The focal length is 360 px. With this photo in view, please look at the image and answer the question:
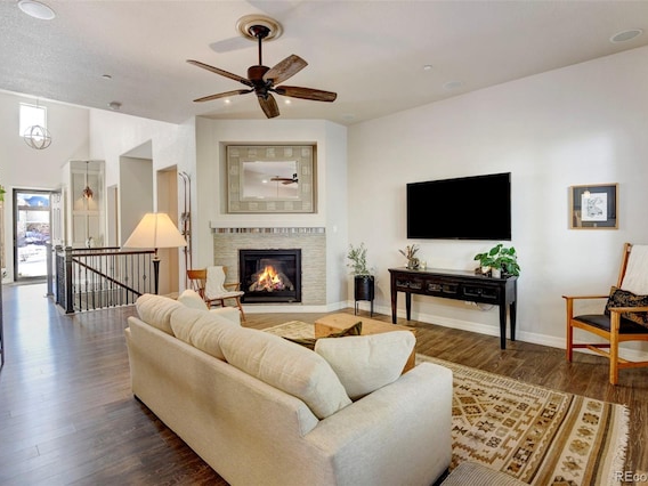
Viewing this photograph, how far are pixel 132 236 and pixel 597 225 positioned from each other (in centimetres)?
456

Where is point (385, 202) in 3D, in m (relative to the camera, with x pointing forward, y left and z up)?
(5.59, -0.95, 0.63)

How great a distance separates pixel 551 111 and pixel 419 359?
3048 millimetres

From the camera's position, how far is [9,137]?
9272 millimetres

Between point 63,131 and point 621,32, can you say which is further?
point 63,131

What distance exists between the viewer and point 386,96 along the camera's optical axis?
4.69m

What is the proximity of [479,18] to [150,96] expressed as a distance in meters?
3.91

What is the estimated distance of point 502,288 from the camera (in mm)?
3875

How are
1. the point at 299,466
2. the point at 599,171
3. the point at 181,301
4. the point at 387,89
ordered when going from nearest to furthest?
1. the point at 299,466
2. the point at 181,301
3. the point at 599,171
4. the point at 387,89

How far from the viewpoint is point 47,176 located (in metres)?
9.81

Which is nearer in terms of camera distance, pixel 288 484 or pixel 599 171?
pixel 288 484

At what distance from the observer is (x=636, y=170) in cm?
343

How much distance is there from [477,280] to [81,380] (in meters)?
4.05

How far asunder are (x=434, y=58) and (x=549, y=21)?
1.00 m

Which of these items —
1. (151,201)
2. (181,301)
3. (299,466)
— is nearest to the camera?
(299,466)

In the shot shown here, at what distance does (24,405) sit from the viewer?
2.73 metres

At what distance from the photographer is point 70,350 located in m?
3.93

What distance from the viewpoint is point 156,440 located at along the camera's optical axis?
2273mm

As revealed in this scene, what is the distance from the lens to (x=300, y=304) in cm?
577

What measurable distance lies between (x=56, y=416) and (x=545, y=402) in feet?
11.7

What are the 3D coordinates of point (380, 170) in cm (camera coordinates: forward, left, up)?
(563, -88, 113)

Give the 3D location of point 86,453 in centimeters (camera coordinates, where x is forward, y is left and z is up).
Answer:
(214, 142, -125)

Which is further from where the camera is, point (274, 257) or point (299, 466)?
point (274, 257)
